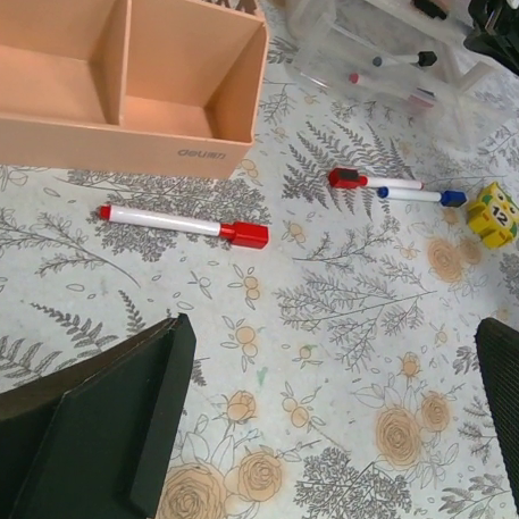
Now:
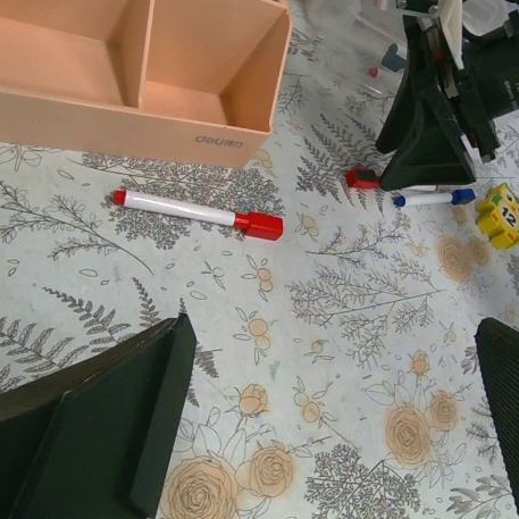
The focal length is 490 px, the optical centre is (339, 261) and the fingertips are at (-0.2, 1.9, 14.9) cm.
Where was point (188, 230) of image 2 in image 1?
[174, 241]
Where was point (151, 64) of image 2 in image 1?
[131, 81]
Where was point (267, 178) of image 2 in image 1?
[253, 188]
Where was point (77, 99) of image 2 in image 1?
[60, 119]
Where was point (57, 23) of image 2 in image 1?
[38, 45]
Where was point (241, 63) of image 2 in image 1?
[224, 74]
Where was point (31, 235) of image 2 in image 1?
[18, 253]
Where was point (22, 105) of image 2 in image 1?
[4, 127]
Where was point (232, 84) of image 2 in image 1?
[215, 96]
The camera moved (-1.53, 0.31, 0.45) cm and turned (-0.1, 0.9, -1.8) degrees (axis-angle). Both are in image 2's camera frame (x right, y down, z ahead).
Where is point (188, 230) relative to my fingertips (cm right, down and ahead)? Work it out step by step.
Same point in image 1: (174, 241)
Lens distortion: small
Without the rotation = (174, 241) rotated by (0.1, -0.9, 1.8) degrees = (166, 235)
Disparity in x = 166 - 188 = -22 px
Pixels from centre = 166 - 339 = -173 px
Depth = (focal length * move right - pixels from centre * move ahead) / disparity = (490 * (-1.53) - (-173) * 0.45) / (-22) = (-749.7 - (-77.85)) / (-22) = -671.85 / (-22) = 30.5 cm
Right of the camera = (x - centre x) * depth / focal length = (188 - 339) * 30.5 / 490 = -9.4 cm
Down from the camera = (y - centre y) * depth / focal length = (230 - 261) * 30.5 / 490 = -1.9 cm
Offset = (right, down, depth) - fingertips = (-9.4, -1.9, 30.5) - (-0.2, 1.9, 14.9) = (-9.2, -3.8, 15.6) cm
Would the fingertips close on that exact spot? no
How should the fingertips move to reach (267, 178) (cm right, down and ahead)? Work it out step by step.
Same point in image 1: (253, 188)
Lens distortion: small
Without the rotation = (253, 188) rotated by (0.1, -0.9, 1.8) degrees = (247, 184)
Disparity in x = 247 - 267 = -20 px
Pixels from centre = 247 - 339 = -92 px
Depth = (focal length * move right - pixels from centre * move ahead) / disparity = (490 * (-1.53) - (-92) * 0.45) / (-20) = (-749.7 - (-41.4)) / (-20) = -708.3 / (-20) = 35.4 cm
Right of the camera = (x - centre x) * depth / focal length = (267 - 339) * 35.4 / 490 = -5.2 cm
Down from the camera = (y - centre y) * depth / focal length = (178 - 261) * 35.4 / 490 = -6.0 cm
Offset = (right, down, depth) - fingertips = (-5.2, -6.0, 35.4) - (-0.2, 1.9, 14.9) = (-5.0, -7.9, 20.5) cm
Would the fingertips close on that exact spot? no
